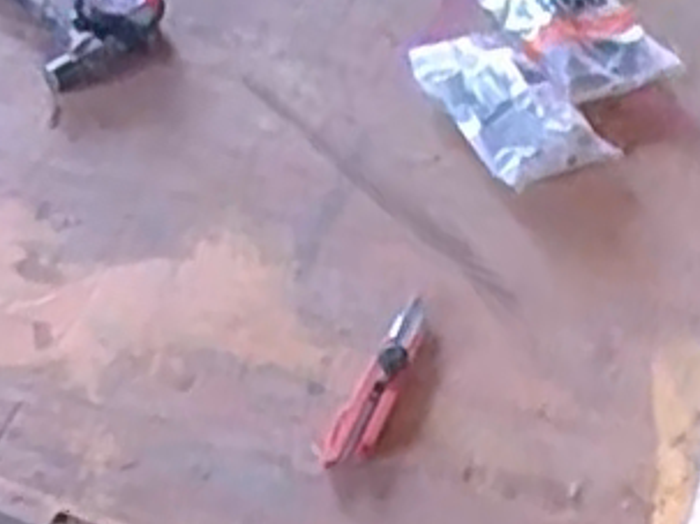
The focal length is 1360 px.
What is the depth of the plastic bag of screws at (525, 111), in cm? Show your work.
Edges: (409, 52), (617, 156)
Actual size ≈ 19.2 cm
Apparent size = sqrt((617 - 409)^2 + (156 - 52)^2) = 233 px
Distance = focal length * actual size / apparent size = 1360 * 19.2 / 233 = 112.1 cm
